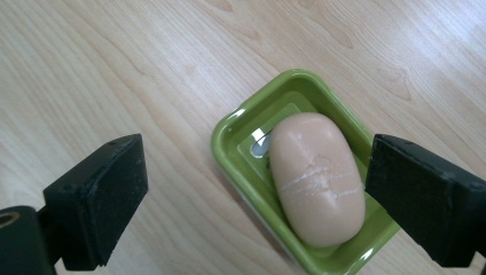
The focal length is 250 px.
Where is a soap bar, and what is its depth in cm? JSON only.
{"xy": [316, 177], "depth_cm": 15.9}
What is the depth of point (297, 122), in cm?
17.0
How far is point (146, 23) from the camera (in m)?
0.21
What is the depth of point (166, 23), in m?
0.21
